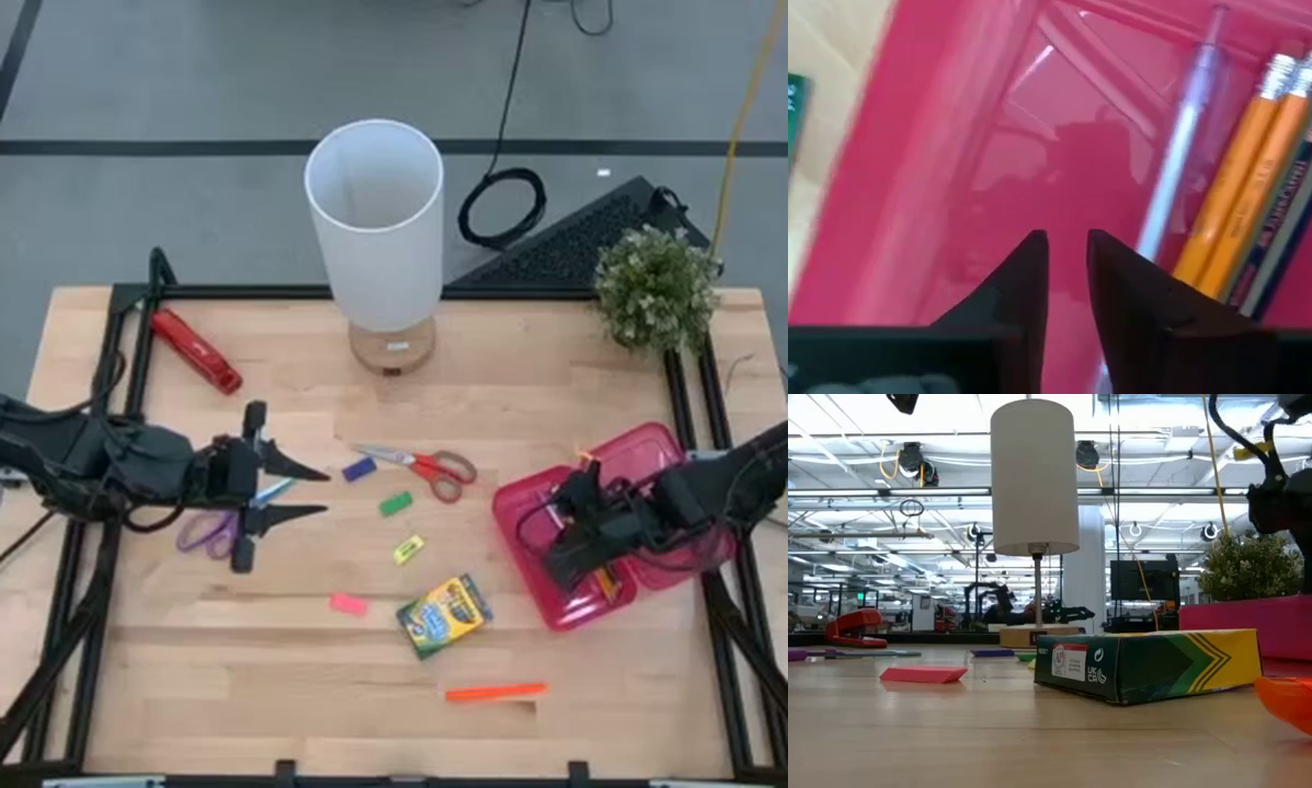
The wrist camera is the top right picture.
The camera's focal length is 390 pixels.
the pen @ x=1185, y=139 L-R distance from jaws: 4.0 cm to the right
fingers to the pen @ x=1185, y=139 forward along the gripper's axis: 2.7 cm
